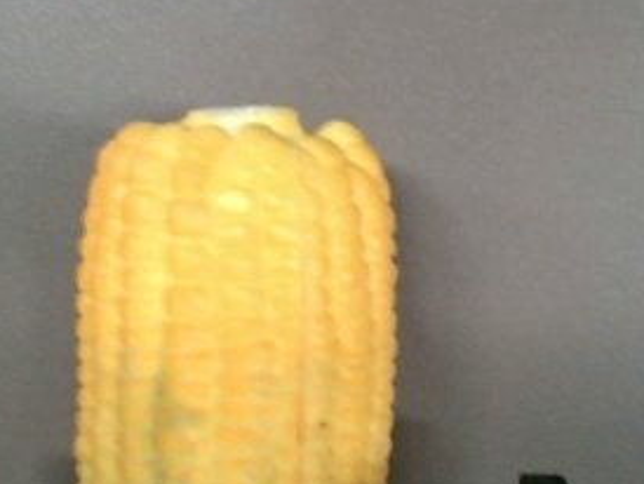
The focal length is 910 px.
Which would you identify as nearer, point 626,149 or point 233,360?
point 233,360

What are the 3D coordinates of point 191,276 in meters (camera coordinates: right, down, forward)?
(-0.019, 0.005, 0.131)

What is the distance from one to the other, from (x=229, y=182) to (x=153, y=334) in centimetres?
2.5

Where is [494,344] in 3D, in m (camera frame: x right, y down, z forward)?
(0.033, 0.019, 0.177)

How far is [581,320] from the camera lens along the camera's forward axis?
0.577ft

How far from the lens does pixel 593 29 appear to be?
0.171 meters

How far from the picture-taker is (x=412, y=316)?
0.176 m

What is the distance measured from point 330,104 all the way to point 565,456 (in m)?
0.081

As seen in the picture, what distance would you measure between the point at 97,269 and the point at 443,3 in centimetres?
8.2

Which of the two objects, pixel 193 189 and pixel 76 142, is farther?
pixel 76 142

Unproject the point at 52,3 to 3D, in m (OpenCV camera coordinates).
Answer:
(-0.052, -0.046, 0.172)

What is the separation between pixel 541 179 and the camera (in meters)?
0.174

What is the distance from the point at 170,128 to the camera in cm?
13.8

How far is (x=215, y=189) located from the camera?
0.434 feet

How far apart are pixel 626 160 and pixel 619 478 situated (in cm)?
6.1

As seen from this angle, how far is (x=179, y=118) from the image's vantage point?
0.174 m

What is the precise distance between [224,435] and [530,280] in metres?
0.072

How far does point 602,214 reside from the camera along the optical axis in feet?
0.571

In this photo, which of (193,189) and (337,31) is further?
(337,31)

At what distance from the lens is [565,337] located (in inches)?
6.94

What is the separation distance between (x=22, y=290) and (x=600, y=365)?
0.368 feet
